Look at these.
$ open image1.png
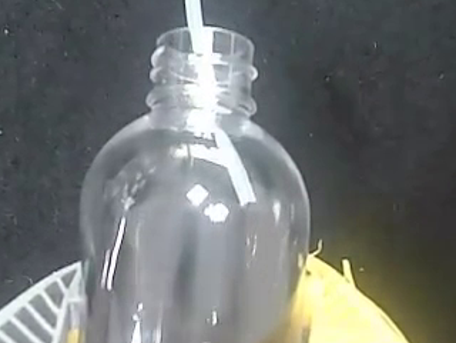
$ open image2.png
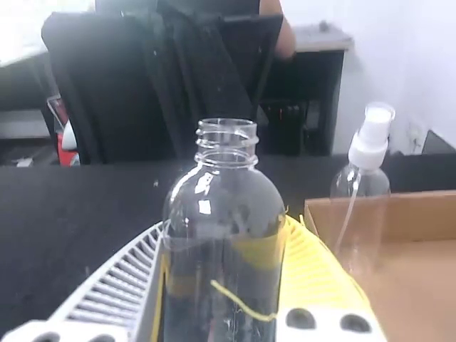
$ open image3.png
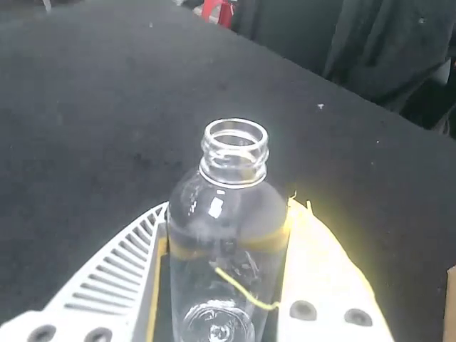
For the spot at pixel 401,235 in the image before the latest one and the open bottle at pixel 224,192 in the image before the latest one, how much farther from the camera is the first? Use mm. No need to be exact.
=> 186 mm.
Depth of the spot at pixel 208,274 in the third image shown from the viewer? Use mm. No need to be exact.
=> 107 mm.
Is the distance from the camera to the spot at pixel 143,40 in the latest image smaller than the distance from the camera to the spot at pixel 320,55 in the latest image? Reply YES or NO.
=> YES.
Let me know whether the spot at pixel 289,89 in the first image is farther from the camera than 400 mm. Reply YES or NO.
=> NO.
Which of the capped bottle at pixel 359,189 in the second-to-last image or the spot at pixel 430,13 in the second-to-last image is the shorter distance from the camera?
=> The capped bottle at pixel 359,189 in the second-to-last image.
